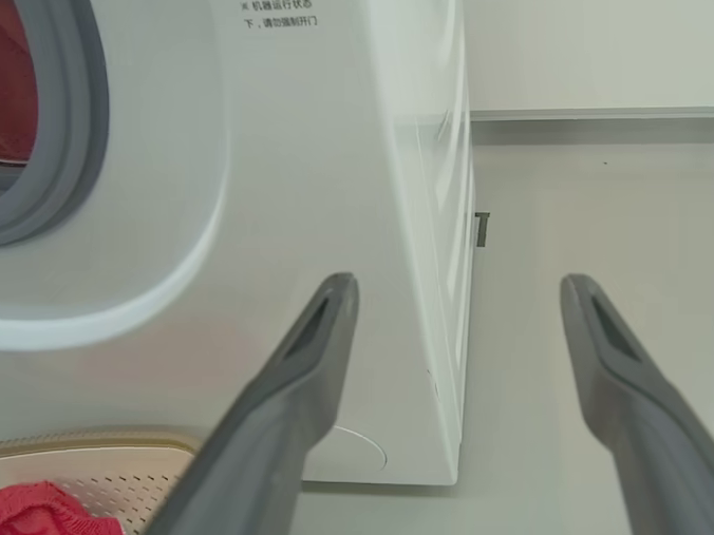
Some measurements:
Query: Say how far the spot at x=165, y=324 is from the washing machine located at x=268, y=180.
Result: Roughly 5.4 inches.
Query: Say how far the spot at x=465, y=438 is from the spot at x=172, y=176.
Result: Roughly 14.1 inches.
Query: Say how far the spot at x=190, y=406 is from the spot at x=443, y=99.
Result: Roughly 11.4 inches.
